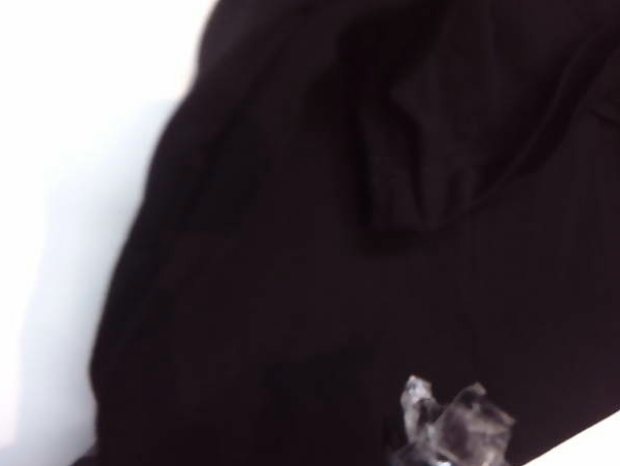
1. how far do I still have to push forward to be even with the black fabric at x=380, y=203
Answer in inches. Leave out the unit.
3.0
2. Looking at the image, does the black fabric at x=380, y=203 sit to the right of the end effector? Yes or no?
yes
